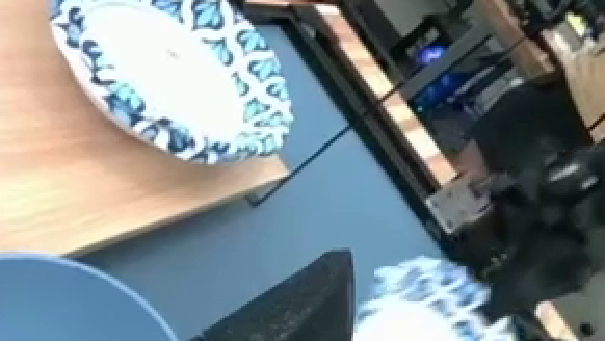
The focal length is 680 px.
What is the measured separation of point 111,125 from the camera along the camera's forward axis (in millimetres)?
480

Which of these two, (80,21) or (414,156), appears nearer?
(80,21)

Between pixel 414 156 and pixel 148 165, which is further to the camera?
pixel 414 156

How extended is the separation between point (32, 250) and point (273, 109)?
0.202 metres

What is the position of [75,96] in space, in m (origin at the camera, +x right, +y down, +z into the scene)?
(-0.142, -0.048, 0.475)

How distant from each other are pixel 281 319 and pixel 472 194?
32.58 inches

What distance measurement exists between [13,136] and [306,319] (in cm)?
37.9

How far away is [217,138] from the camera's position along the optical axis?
47.5 centimetres

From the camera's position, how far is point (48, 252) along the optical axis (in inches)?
15.41

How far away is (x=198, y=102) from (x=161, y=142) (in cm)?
7.7

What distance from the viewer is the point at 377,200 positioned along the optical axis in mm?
760

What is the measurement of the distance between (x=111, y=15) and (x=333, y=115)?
35.1cm

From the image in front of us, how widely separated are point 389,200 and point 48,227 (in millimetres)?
446

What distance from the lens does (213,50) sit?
0.551m

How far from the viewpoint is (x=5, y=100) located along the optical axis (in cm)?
43.4

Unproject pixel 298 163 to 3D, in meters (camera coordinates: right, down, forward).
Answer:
(0.000, -0.007, 0.694)

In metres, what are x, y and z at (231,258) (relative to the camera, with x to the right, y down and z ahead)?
(-0.051, 0.069, 0.547)

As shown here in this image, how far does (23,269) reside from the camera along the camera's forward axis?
1.149 ft

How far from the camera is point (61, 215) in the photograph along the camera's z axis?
0.411 metres

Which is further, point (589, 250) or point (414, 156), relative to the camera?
point (414, 156)

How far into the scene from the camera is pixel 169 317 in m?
0.476
